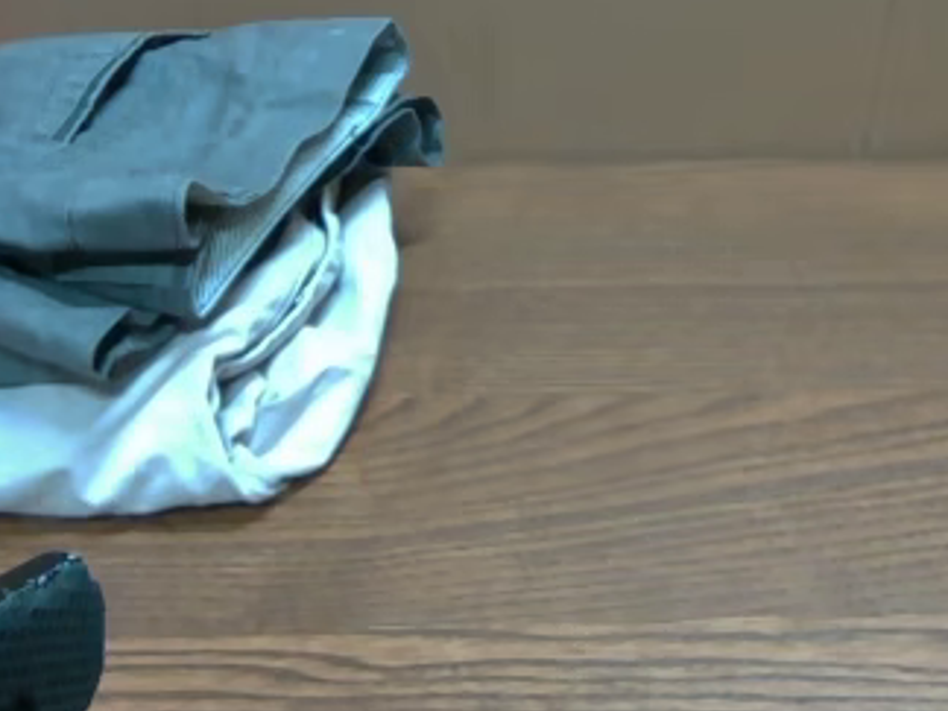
The cream garment located at 226,419 lies to the gripper's left.
Seen from the camera, the cream garment located at 226,419 lies at a depth of 34.3 centimetres.
